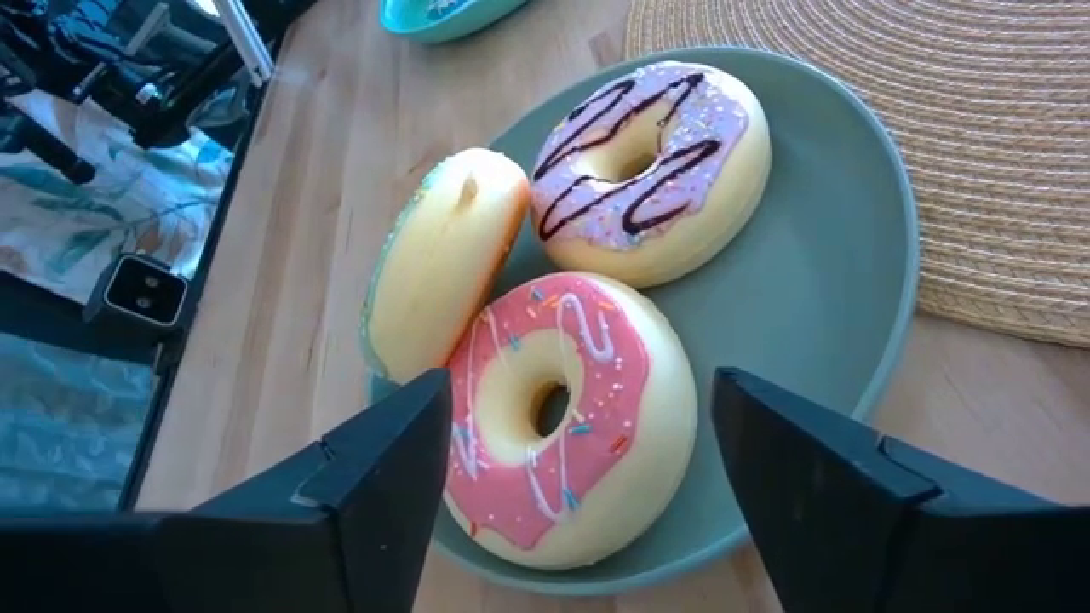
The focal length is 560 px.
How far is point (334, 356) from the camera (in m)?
0.265
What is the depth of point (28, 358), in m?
1.898
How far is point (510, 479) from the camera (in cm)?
14.0
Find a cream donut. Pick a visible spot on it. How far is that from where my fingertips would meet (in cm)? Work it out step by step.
Where the fingertips would meet: pixel (596, 401), depth ≈ 10.9 cm
Cream donut: pixel (460, 220), depth ≈ 15.8 cm
Forward = object depth − fingertip depth = 15.8 − 10.9 = 4.9 cm
Right of the fingertips ≈ -3.4 cm
Down from the fingertips ≈ -4.3 cm
Total distance = √(forward² + right² + down²) = √(4.9² + (-3.4)² + (-4.3)²) = 7.4 cm
